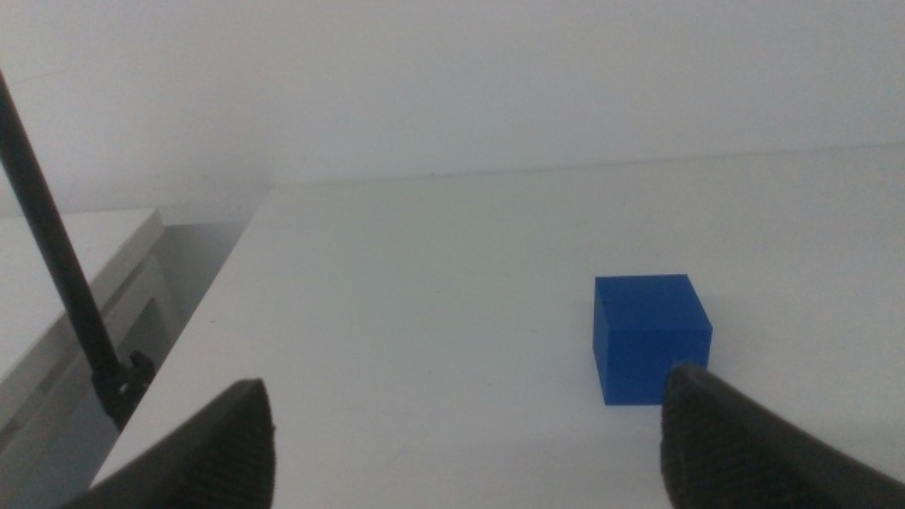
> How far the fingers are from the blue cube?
21.1 cm
